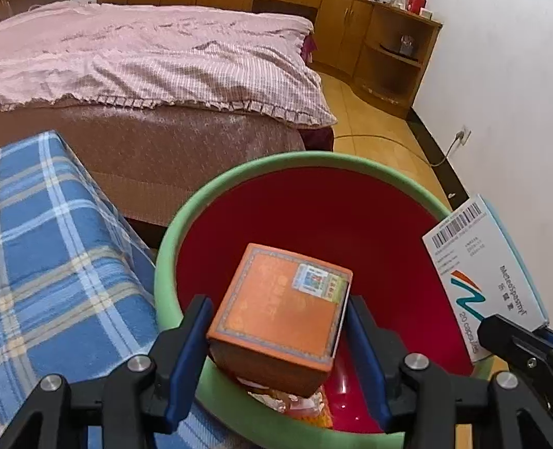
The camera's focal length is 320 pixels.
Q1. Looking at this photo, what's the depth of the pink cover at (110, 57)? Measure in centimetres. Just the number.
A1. 69.0

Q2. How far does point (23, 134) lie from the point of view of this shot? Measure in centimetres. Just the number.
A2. 62.4

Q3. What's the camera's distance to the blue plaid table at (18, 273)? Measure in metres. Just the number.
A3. 0.167

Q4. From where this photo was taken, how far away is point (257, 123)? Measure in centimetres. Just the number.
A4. 62.7

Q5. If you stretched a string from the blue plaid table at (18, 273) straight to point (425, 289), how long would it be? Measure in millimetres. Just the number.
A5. 340

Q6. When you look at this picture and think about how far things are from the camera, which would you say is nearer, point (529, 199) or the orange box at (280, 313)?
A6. orange box at (280, 313)

